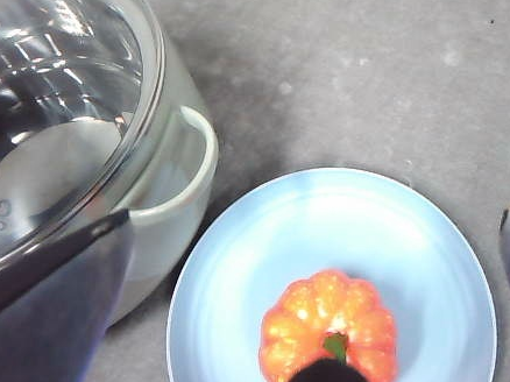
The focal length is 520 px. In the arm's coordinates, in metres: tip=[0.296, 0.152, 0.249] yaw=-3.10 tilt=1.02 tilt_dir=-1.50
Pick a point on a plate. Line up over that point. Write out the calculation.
Plate: pixel (404, 241)
Where the gripper would land: (329, 370)
Offset right in the picture ≈ 0.052 m
Offset up in the picture ≈ 0.091 m
Picture right, in the arm's axes = (cos(yaw), sin(yaw)) = (cos(-3.10), sin(-3.10)) = (-0.999, -0.042)
Picture up, in the arm's axes = (-sin(yaw), cos(yaw)) = (0.042, -0.999)
Move = offset right · picture right + offset up · picture up = 0.052 · (-0.999, -0.042) + 0.091 · (0.042, -0.999) = (-0.048, -0.093) m
New position = tip + move = (0.296, 0.152) + (-0.048, -0.093) = (0.248, 0.059) m
Distance to move = √((-0.048)² + (-0.093)²) = 0.105 m
Already lined up (within 0.02 m)? 0.105 ≥ 0.02, so no
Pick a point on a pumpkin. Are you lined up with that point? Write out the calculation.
Pumpkin: pixel (326, 333)
Where the gripper would land: (329, 370)
Offset right in the picture ≈ -0.001 m
Offset up in the picture ≈ 0.019 m
Picture right, in the arm's axes = (cos(yaw), sin(yaw)) = (cos(-3.10), sin(-3.10)) = (-0.999, -0.042)
Picture up, in the arm's axes = (-sin(yaw), cos(yaw)) = (0.042, -0.999)
Move = offset right · picture right + offset up · picture up = -0.001 · (-0.999, -0.042) + 0.019 · (0.042, -0.999) = (0.002, -0.019) m
New position = tip + move = (0.296, 0.152) + (0.002, -0.019) = (0.298, 0.133) m
Distance to move = √(0.002² + (-0.019)²) = 0.019 m
Lined up (within 0.02 m)? 0.019 < 0.02, so yes
